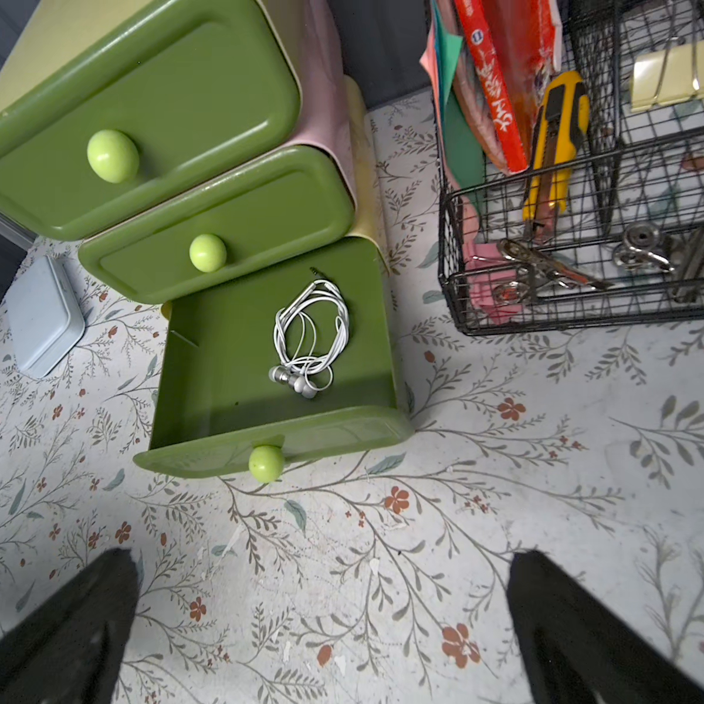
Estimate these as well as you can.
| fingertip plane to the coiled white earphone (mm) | 216 |
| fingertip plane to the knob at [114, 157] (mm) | 151 |
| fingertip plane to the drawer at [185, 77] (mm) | 145 |
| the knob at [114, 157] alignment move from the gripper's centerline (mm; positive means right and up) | (-107, 78) |
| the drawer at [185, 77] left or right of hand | left |
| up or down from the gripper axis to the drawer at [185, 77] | up |
